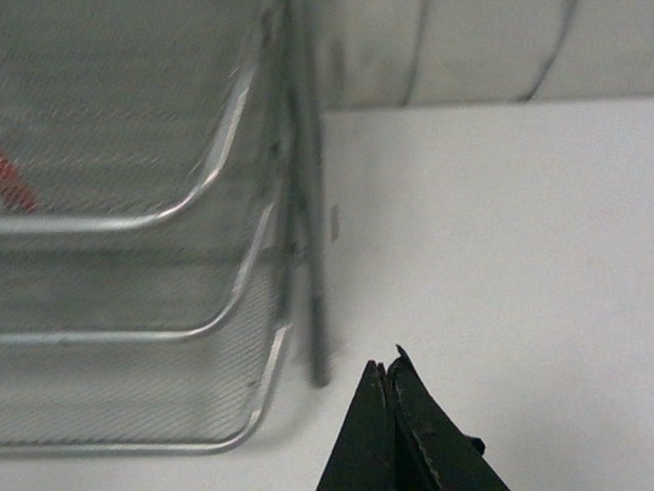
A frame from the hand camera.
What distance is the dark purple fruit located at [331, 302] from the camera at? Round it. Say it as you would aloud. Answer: dark purple fruit not found
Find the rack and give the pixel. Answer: [299, 181]
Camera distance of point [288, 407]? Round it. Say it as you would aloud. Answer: thirty-two centimetres
